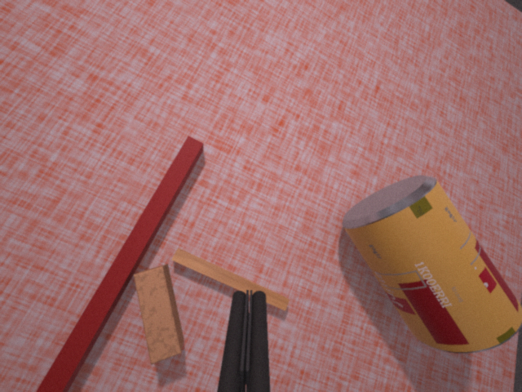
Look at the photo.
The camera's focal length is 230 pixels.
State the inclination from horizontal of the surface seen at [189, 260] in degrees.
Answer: 1
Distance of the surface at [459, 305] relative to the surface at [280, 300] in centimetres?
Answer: 11
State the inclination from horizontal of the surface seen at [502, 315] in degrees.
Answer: 5
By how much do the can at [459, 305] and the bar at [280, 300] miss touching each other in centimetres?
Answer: 7
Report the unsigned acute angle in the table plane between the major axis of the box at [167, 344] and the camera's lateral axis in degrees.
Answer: 74
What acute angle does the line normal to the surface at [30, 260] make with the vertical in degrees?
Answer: 0
